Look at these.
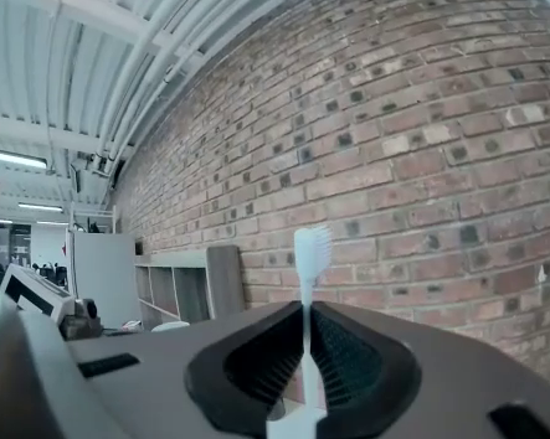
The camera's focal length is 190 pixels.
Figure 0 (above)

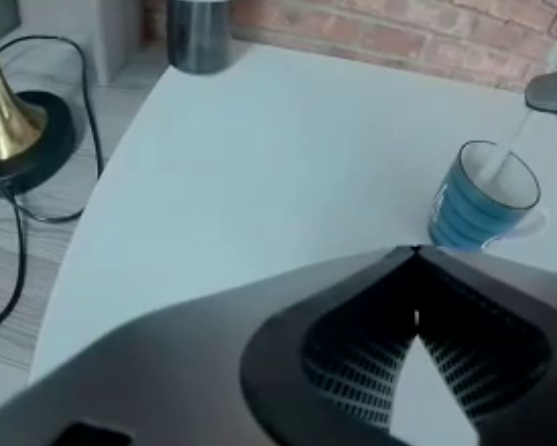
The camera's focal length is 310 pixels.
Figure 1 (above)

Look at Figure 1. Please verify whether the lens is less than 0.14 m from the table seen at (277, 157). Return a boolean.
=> False
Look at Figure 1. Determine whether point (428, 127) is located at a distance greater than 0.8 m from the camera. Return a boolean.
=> False
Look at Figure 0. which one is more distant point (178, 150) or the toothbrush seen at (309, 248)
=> Point (178, 150)
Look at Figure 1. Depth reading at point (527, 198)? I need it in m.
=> 0.197 m
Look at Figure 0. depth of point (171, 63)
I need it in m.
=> 1.059 m
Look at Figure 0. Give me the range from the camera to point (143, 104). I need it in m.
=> 1.313 m
